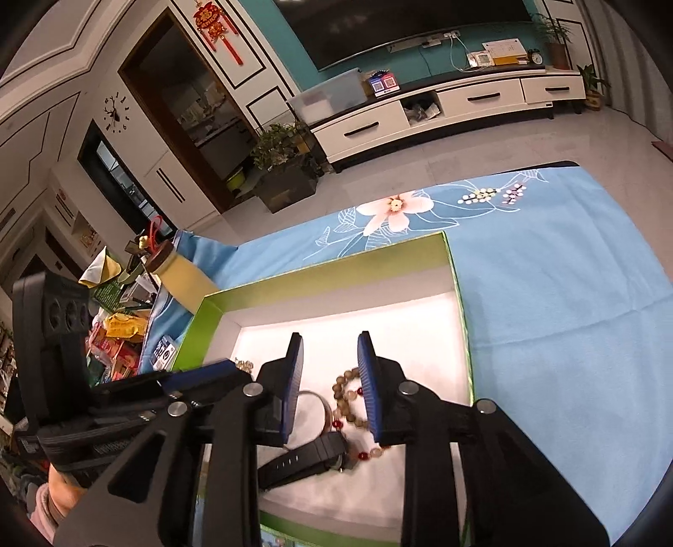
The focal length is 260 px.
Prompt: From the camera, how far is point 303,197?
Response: 1702 millimeters

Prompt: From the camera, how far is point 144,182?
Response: 2288 millimeters

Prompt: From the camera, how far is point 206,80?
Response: 2655 millimeters

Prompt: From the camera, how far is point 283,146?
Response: 1696 millimeters

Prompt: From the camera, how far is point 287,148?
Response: 1717 millimeters

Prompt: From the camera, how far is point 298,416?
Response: 207 millimeters

